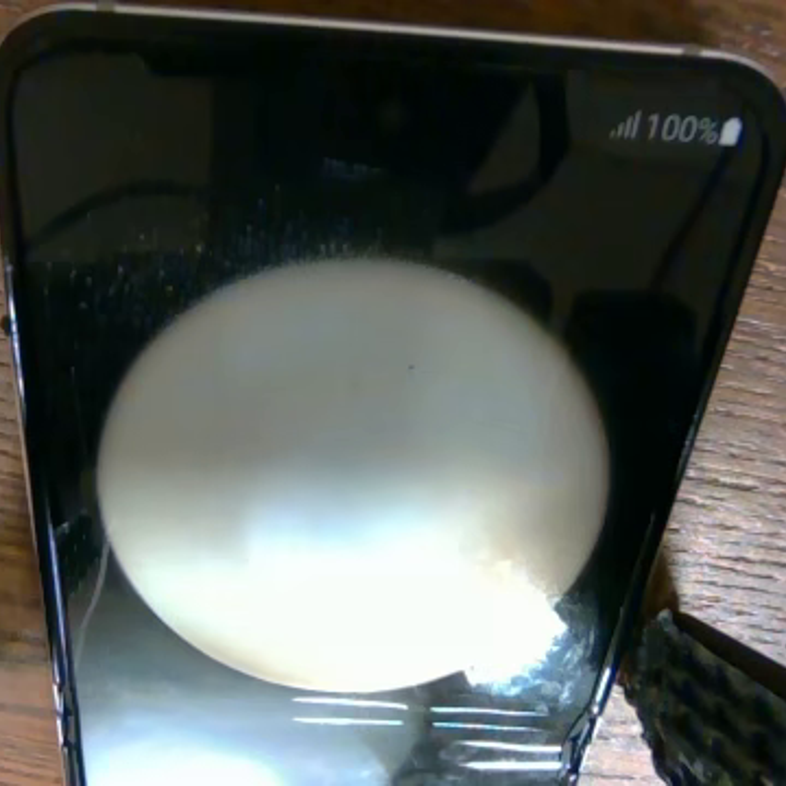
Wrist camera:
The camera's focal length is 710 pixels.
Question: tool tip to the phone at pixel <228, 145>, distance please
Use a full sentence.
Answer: Right now, the phone at pixel <228, 145> is 6.4 centimeters from the gripper tips.

